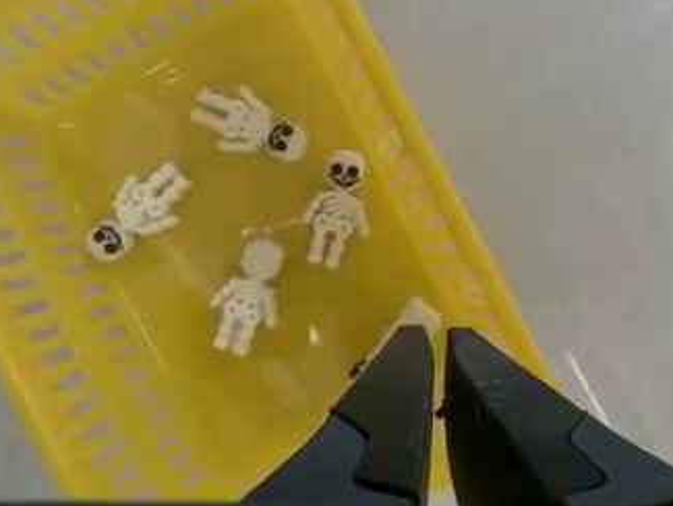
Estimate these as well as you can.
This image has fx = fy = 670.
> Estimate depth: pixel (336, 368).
8.1 in
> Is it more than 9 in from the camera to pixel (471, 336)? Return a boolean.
false
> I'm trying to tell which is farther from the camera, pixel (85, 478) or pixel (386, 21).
pixel (386, 21)
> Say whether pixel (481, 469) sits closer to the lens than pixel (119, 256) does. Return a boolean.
true
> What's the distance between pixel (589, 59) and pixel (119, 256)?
6.0 in
